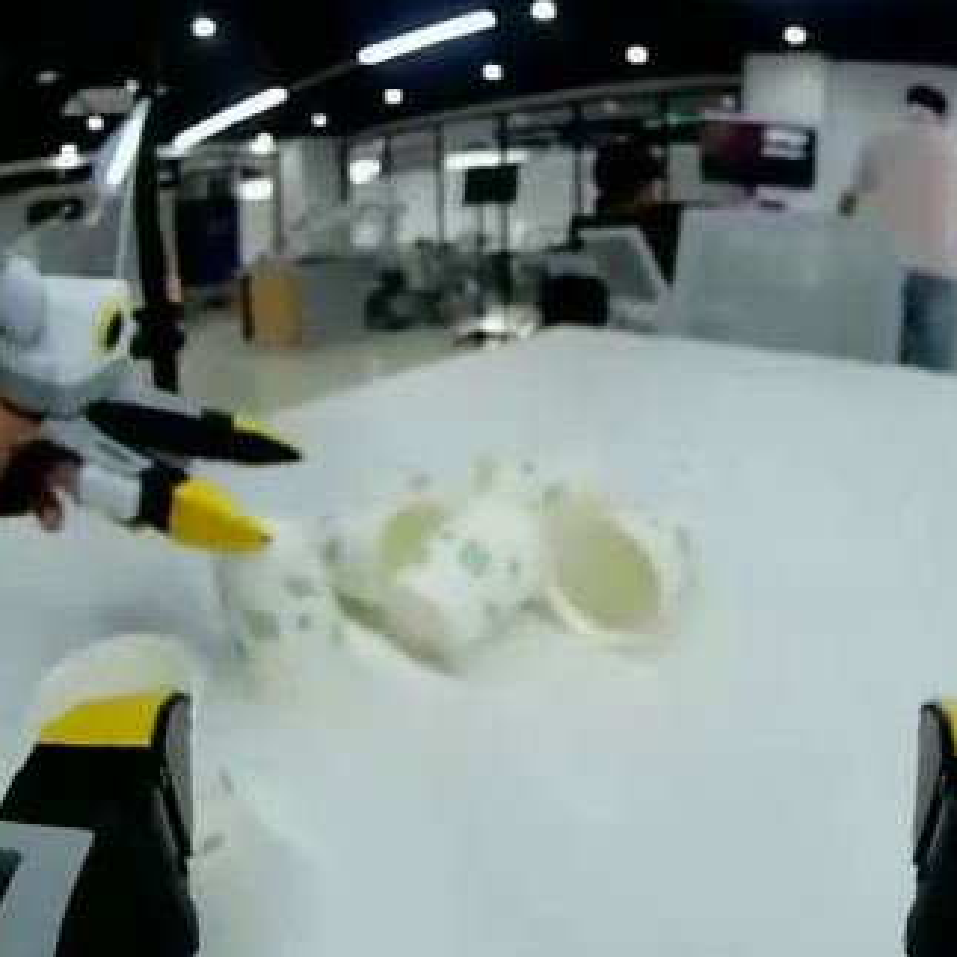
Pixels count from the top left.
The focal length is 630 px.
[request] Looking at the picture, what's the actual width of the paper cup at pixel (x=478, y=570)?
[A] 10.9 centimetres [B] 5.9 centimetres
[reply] B
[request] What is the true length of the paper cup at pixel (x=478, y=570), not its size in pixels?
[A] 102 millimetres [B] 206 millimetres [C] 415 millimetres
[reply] A
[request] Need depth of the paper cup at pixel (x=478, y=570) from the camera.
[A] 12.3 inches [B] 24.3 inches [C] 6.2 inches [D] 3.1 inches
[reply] A
